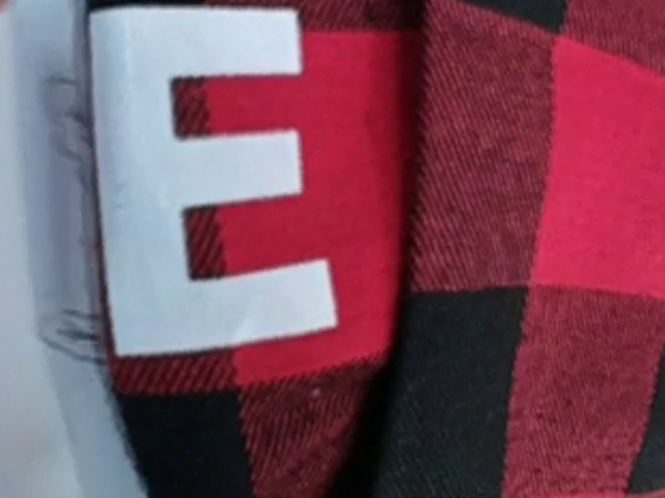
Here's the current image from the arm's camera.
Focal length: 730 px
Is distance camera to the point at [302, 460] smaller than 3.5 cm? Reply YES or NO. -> NO.
